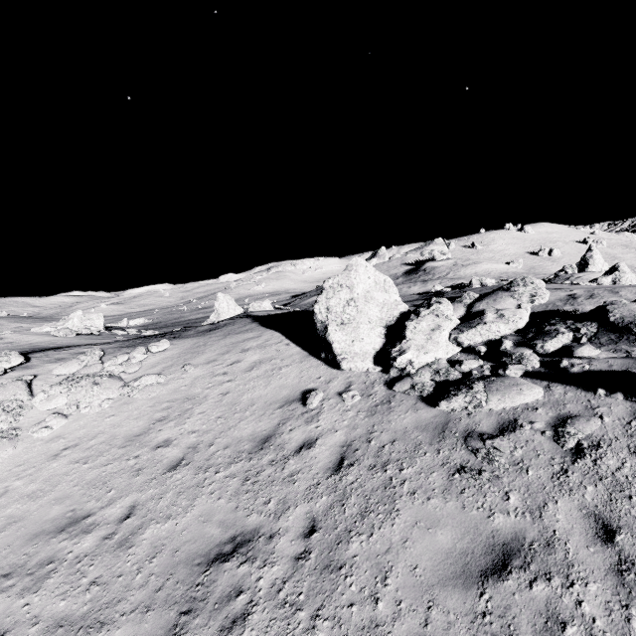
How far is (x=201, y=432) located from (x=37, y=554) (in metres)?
3.72

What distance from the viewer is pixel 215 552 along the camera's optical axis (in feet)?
18.0

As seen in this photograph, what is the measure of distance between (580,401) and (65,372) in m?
17.2

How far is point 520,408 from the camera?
6379 millimetres

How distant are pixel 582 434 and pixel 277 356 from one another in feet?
29.5

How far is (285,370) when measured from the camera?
10.9m

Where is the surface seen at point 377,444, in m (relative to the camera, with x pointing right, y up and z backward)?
(1.26, -2.69, -6.76)

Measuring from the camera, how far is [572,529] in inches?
167

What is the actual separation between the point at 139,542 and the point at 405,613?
16.4 feet

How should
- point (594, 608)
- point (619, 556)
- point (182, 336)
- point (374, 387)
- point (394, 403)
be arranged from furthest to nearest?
point (182, 336), point (374, 387), point (394, 403), point (619, 556), point (594, 608)

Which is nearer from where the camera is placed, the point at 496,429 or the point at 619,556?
the point at 619,556

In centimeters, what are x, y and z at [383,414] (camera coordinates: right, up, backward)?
(155, -231, -759)

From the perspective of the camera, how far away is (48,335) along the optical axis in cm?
2620

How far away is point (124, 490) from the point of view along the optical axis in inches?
290

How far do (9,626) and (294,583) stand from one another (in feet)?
15.5

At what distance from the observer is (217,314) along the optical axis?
3394cm

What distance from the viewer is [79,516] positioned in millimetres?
6918

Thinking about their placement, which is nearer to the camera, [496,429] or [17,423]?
[496,429]

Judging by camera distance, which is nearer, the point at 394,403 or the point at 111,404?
the point at 394,403

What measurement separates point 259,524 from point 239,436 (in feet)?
8.97

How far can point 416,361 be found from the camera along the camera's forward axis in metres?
8.79

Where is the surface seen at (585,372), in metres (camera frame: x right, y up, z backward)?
(5.68, -1.15, -6.75)

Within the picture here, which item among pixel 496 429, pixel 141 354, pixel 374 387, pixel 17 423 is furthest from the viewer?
pixel 141 354
